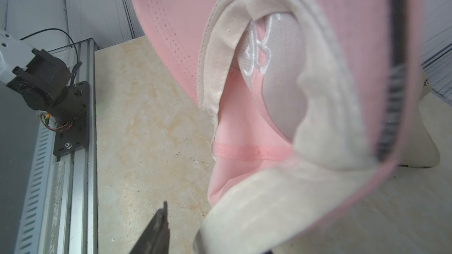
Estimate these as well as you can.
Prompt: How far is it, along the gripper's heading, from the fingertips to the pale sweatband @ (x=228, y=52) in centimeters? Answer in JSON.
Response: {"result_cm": 6.8}

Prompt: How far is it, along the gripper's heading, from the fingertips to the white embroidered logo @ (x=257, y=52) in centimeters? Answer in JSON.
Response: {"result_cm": 4.7}

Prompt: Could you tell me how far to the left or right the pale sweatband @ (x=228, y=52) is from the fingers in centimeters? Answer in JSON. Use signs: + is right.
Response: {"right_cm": 1.8}

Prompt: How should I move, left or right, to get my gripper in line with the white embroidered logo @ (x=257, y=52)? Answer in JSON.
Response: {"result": "right"}

